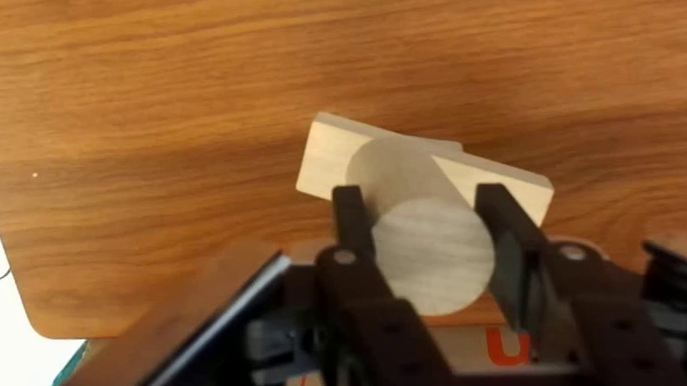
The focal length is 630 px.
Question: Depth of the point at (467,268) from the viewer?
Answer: 15.3 centimetres.

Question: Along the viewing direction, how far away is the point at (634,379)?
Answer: 8.8 centimetres.

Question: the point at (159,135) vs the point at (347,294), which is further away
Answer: The point at (159,135).

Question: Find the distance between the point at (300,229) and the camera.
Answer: 30.2 centimetres.

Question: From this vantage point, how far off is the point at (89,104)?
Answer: 29.3 centimetres.

